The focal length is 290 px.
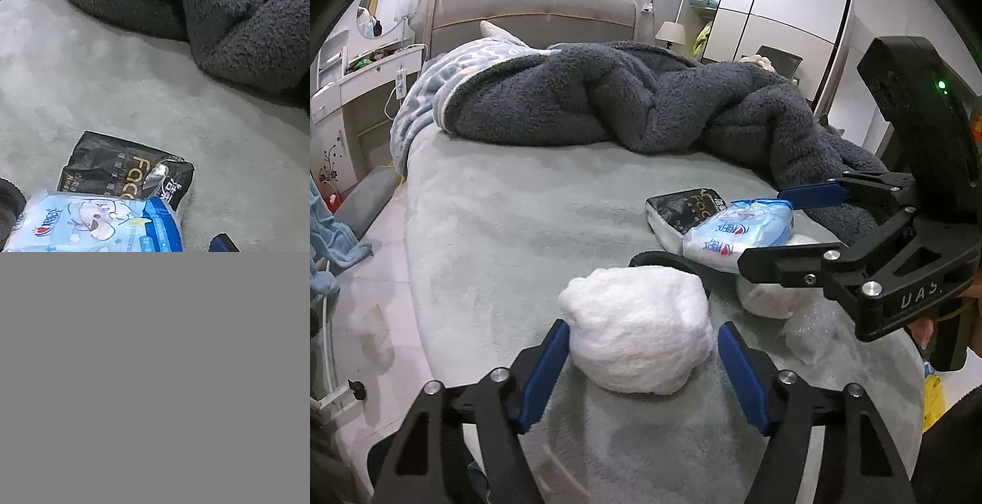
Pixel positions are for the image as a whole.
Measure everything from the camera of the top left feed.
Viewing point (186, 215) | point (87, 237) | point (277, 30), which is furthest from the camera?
point (277, 30)

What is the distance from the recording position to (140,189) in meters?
0.158

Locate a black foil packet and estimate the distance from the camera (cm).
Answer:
(127,175), 16.1 cm

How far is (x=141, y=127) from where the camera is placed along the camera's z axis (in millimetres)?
213

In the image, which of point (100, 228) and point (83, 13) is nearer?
point (100, 228)

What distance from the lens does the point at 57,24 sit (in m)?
0.291

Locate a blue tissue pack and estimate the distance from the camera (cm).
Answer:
(97, 248), 9.7 cm

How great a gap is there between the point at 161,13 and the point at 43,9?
5.79 inches

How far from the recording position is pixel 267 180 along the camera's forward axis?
204 mm

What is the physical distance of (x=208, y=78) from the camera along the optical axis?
27.0cm

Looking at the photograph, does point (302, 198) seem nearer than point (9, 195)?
No

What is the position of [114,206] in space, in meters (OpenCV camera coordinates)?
(-0.018, 0.037, 0.127)

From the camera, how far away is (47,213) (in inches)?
4.60

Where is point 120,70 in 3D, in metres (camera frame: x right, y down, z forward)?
(-0.030, -0.050, 0.253)

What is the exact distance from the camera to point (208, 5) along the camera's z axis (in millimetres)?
243

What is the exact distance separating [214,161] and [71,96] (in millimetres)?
121

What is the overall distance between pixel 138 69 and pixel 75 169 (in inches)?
5.02

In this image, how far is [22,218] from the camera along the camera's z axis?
115 millimetres

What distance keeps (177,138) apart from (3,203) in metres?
0.129
